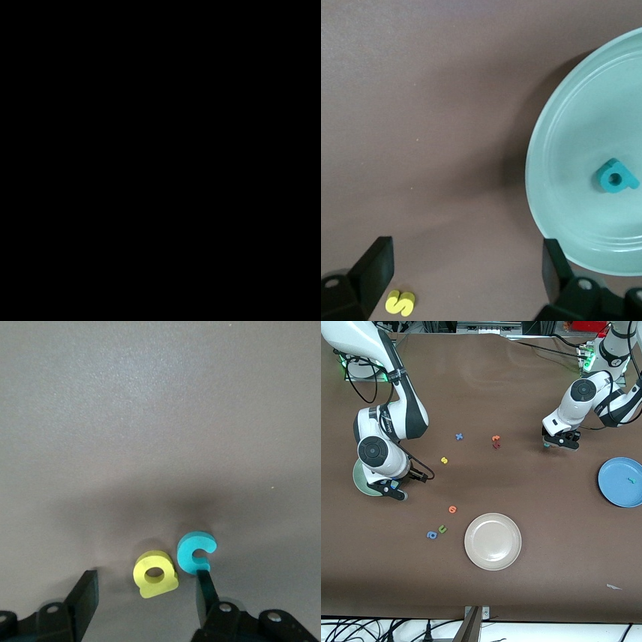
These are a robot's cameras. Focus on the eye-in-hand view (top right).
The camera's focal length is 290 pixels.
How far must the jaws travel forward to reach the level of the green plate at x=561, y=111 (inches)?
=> I'd say 2.1in.
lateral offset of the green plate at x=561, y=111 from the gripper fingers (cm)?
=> Around 6.4cm right.
